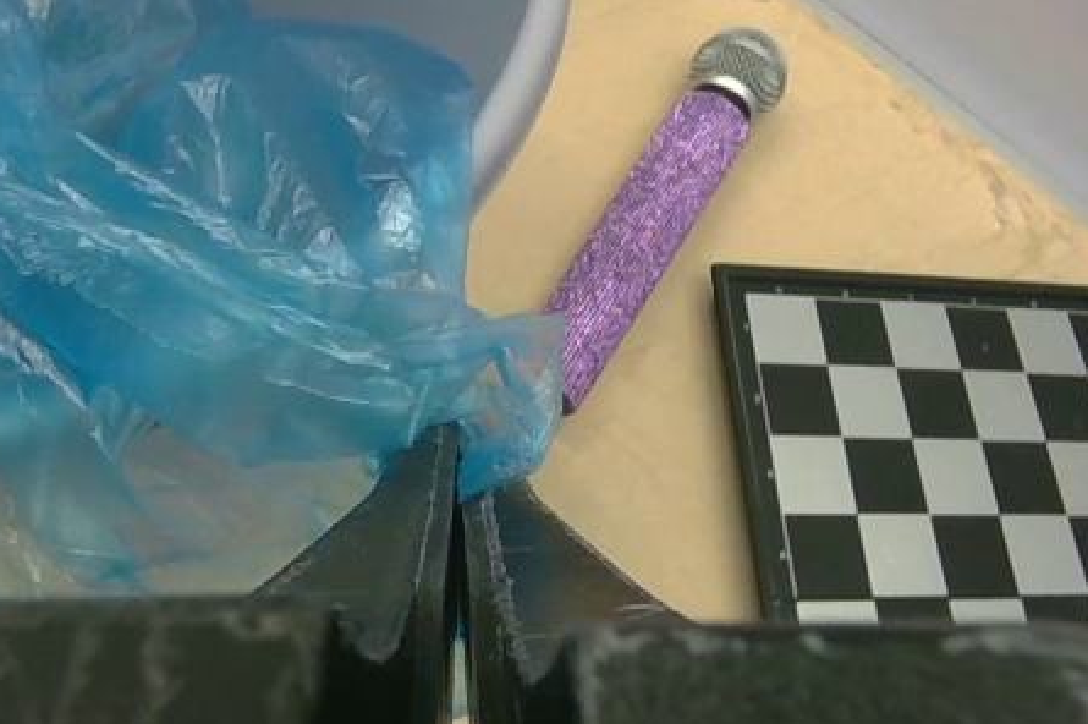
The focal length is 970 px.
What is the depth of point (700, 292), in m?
0.475
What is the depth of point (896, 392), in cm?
44.9
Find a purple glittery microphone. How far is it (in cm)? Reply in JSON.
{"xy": [737, 69], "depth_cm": 48.6}
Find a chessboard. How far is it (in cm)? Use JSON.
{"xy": [971, 448], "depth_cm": 44.4}
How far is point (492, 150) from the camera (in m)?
0.178
